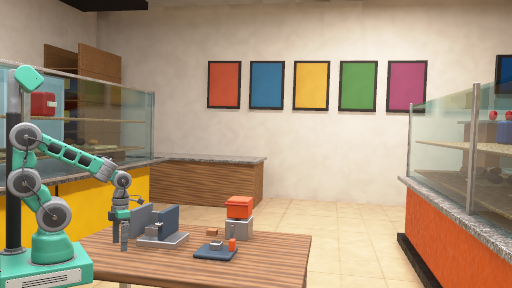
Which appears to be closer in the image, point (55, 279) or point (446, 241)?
point (55, 279)

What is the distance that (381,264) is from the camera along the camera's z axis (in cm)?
442.0

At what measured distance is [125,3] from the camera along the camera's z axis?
788.5cm

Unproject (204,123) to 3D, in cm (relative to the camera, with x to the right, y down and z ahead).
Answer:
(-115.4, -45.9, 868.3)

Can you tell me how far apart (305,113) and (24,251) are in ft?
23.302

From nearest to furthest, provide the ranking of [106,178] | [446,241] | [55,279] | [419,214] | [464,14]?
[55,279] < [106,178] < [446,241] < [419,214] < [464,14]

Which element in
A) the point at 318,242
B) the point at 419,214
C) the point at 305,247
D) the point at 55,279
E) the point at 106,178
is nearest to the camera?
the point at 55,279

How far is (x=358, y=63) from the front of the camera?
7918mm

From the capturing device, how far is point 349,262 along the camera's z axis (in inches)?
175.36

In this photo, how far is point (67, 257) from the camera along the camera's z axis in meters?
1.420

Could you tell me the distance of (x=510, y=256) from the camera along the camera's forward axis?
200.6cm

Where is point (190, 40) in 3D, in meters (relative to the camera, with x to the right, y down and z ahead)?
(-1.466, -2.317, 8.673)

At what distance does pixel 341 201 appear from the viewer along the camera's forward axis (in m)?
8.175

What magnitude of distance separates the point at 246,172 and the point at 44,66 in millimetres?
4414

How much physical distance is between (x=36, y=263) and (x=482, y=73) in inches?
326.09

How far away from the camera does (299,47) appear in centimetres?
822.1

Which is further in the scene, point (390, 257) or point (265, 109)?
point (265, 109)

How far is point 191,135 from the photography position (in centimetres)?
875.2

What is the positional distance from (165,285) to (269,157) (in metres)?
6.777

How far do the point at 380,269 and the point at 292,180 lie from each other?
13.709 feet

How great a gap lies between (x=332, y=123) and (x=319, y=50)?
1.559 metres

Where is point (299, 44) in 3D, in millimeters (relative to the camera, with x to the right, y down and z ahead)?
(923, -2111, 8219)

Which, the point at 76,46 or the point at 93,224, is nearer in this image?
the point at 93,224
